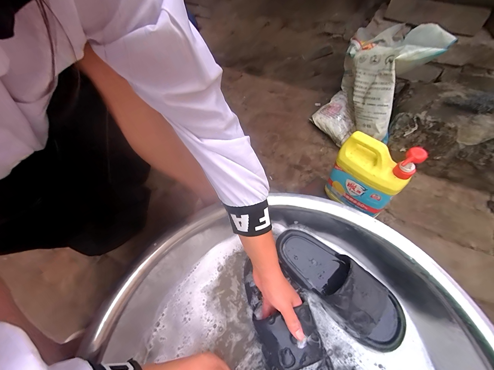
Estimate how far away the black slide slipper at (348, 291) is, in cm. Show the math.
Edge pixels: (284, 231), (401, 342)
Physical size across the line of sight: about 30.8 cm
Apparent size = sqrt((401 - 284)^2 + (342 - 231)^2) = 161 px
Focal length: about 210 px
Distance = focal length * physical size / apparent size = 210 * 30.8 / 161 = 40.2 cm
